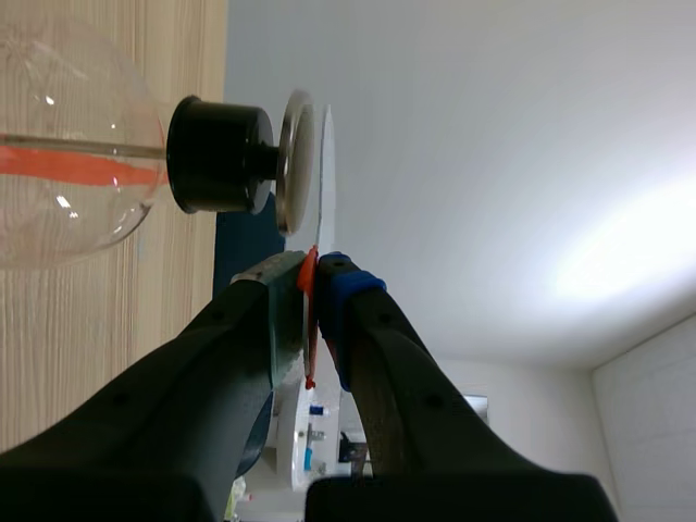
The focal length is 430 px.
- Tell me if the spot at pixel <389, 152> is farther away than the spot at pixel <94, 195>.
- Yes.
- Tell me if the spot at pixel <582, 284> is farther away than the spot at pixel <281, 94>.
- Yes.
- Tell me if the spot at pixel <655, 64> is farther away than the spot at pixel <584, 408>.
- No.
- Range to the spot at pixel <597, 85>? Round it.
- Roughly 1.07 meters.
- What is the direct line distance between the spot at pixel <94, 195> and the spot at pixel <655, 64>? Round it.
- Roughly 1.28 meters.
